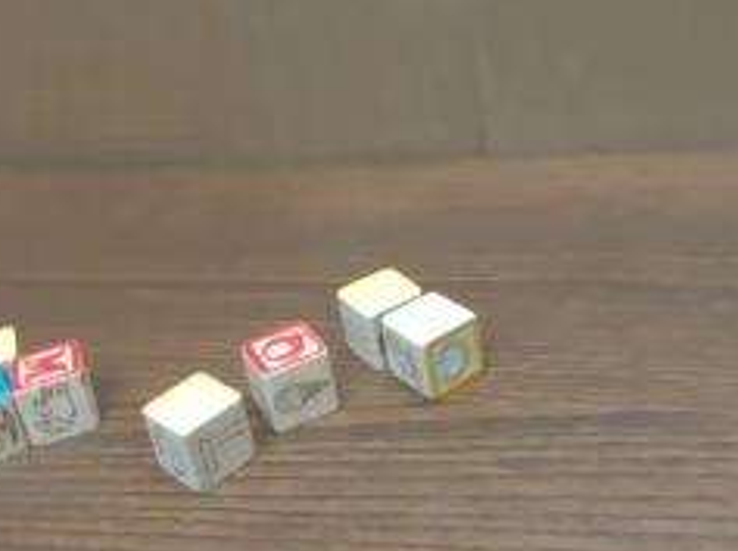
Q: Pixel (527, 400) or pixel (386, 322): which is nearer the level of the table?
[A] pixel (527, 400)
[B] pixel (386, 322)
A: [A]
